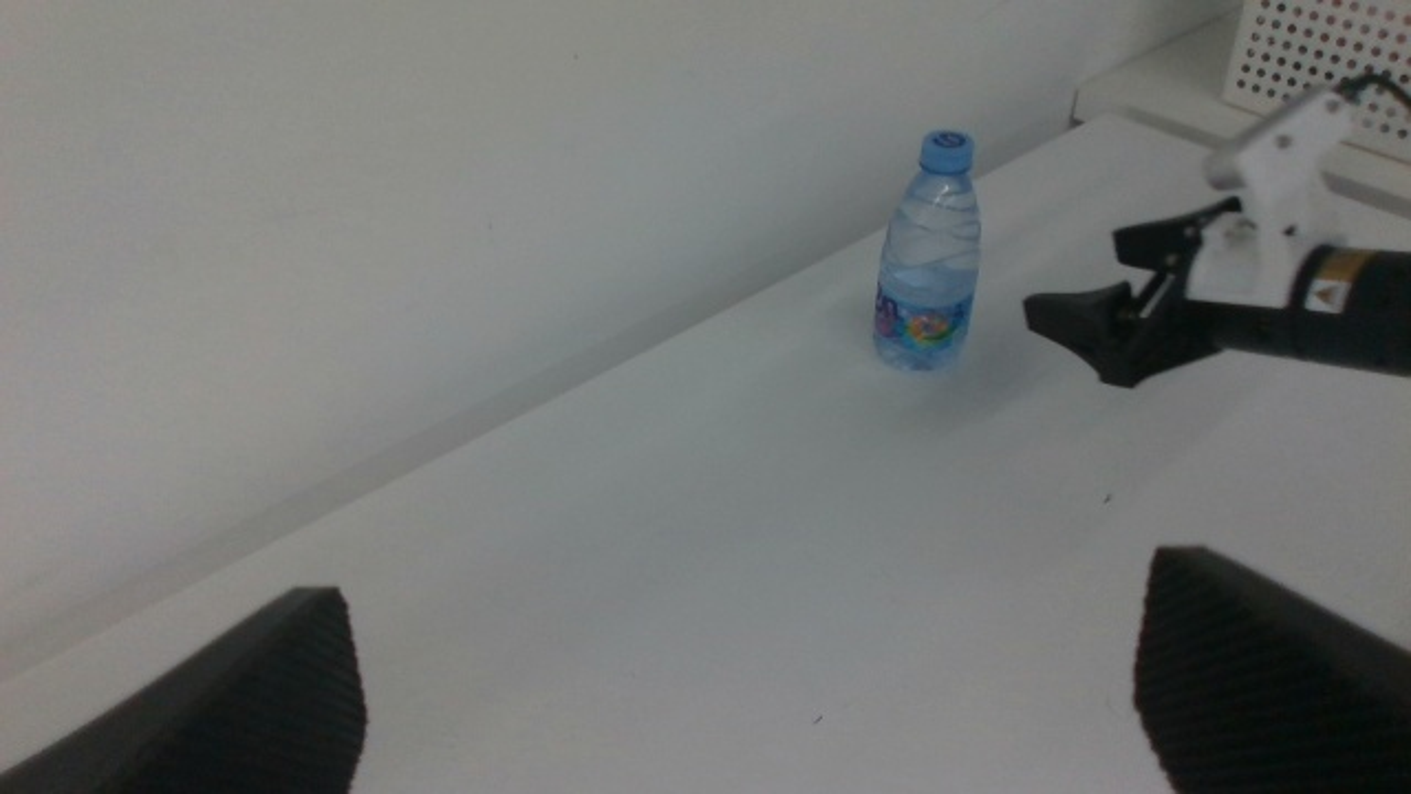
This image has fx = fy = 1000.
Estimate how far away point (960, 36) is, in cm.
87.0
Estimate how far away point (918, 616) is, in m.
0.557
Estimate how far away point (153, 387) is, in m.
0.566
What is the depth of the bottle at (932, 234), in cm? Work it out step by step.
Actual span ≈ 16.3 cm
Endpoints: (917, 368), (945, 131)
Span in the image = √((945 − 917)² + (368 − 131)²) = 239 px
Depth = focal length × actual span ÷ span in the image = 1000 × 16.3 ÷ 239 = 68.2 cm
